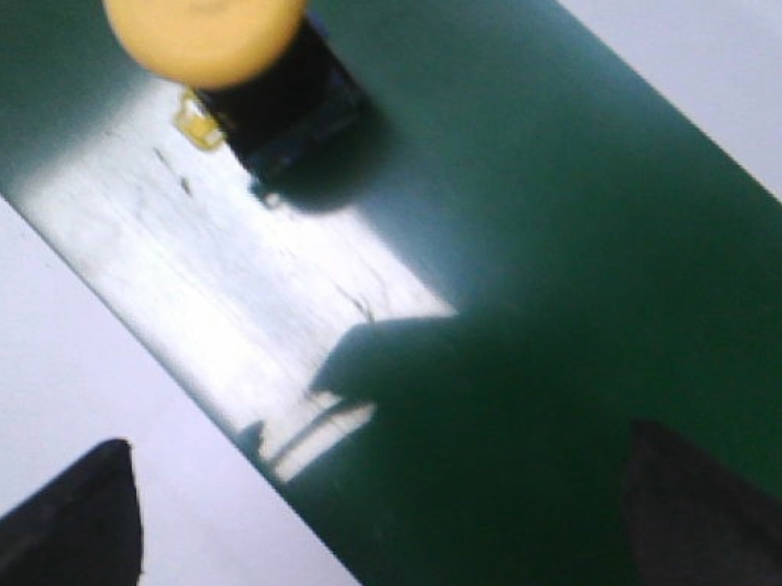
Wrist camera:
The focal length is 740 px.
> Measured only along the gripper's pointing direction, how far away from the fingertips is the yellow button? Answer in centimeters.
1.4cm
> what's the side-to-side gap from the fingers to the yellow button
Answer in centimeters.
2.7cm left
